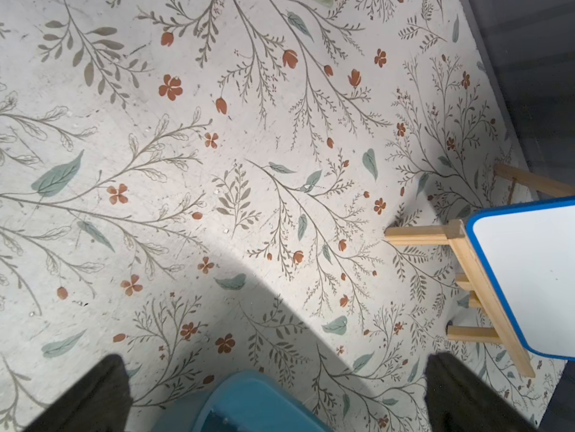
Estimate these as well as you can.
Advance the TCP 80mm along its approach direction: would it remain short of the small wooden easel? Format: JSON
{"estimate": true}
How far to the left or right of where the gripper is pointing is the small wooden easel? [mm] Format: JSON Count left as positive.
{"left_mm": -156}
